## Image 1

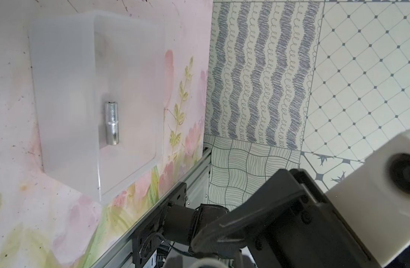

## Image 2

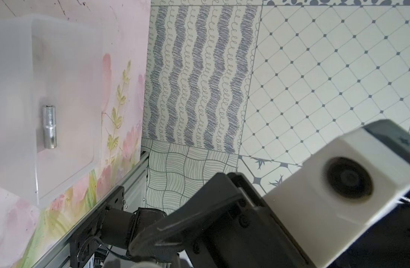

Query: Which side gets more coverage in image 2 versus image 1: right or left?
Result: Right
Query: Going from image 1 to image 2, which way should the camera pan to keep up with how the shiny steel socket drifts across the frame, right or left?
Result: Left
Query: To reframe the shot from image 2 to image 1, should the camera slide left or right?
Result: Left
